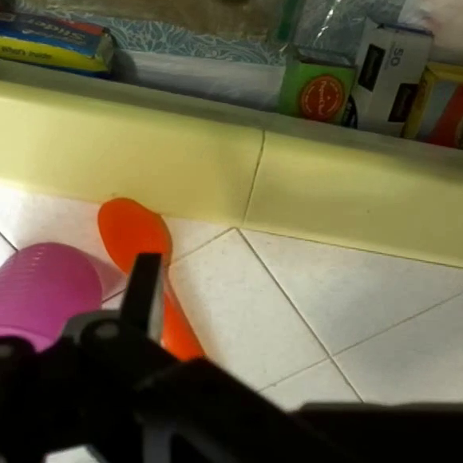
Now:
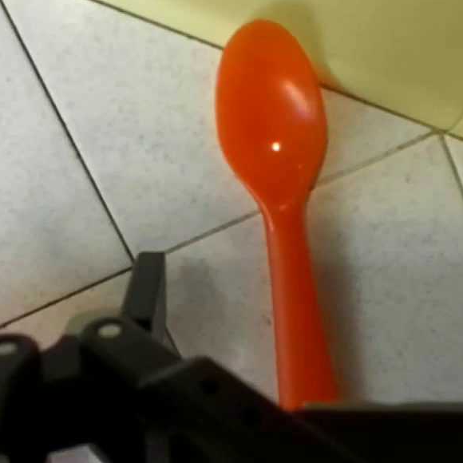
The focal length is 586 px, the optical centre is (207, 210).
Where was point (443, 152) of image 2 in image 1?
[240, 236]
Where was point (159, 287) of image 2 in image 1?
on the gripper
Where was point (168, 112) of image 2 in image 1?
[76, 237]
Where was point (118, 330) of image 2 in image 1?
on the gripper
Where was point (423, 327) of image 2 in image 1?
[249, 324]
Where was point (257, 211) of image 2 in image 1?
hidden
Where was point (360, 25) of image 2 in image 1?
[173, 184]
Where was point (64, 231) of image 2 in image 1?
hidden
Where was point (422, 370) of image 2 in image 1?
[254, 344]
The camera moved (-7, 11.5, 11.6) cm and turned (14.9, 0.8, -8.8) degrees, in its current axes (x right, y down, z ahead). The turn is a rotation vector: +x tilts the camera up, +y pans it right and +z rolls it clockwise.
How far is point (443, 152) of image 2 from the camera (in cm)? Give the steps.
Same point in image 1: (240, 236)
Lens distortion: small
With the camera's turn undone = (240, 236) rotated by (-14.9, -0.8, 8.8) degrees = (216, 398)
Disparity in y = 398 - 152 = 246 px
Pixels from centre = 398 - 210 = 188 px
Depth = (focal length · move down - pixels from centre · move ahead) / disparity = (586 · 11.5 - 188 · 11.6) / 246 = (6739 - 2180.8) / 246 = 4558.2 / 246 = 18.5 cm
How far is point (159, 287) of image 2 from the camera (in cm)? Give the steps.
Same point in image 1: it moves with the camera, so can't triangulate
Depth ≈ 13.7 cm
